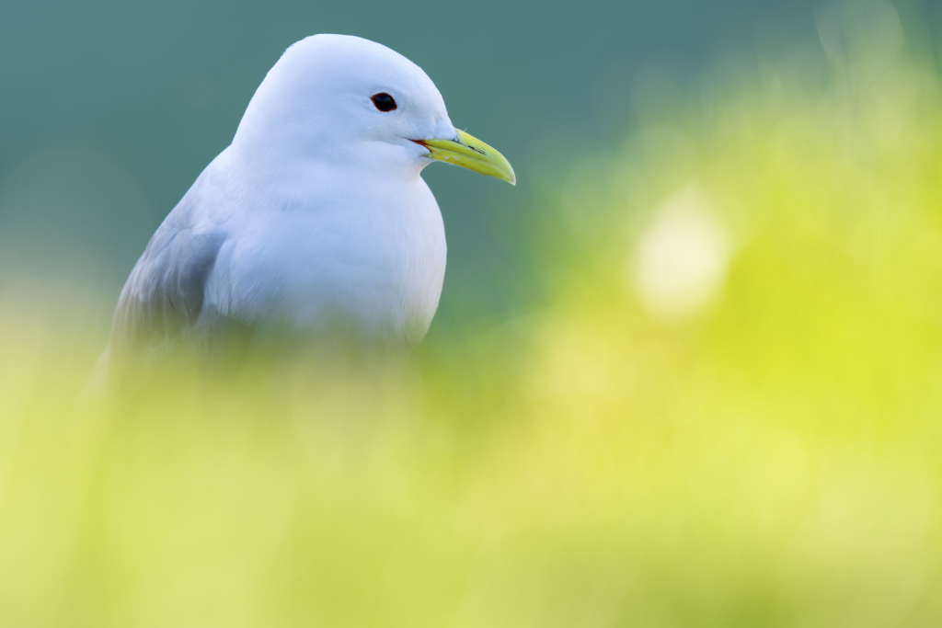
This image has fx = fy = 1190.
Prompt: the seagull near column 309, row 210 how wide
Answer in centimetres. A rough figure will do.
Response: 12 centimetres

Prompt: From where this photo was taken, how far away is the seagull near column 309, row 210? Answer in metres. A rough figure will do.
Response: 0.48 metres

